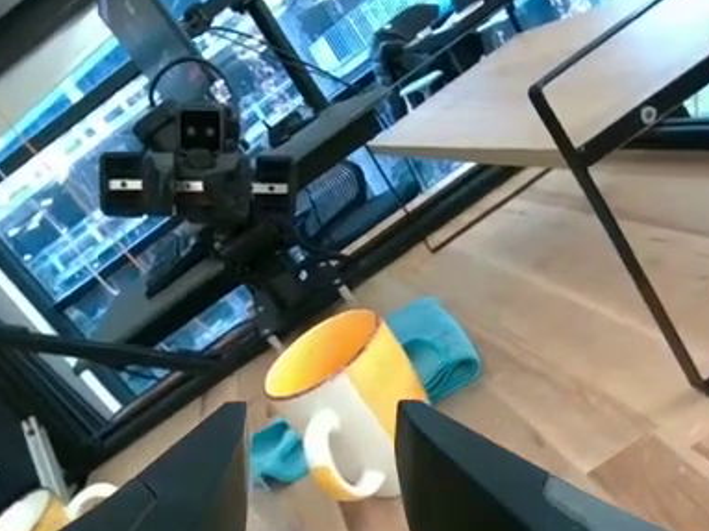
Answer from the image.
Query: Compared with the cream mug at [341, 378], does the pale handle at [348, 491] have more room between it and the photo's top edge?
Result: yes
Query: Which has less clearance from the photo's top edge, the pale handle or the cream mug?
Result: the cream mug
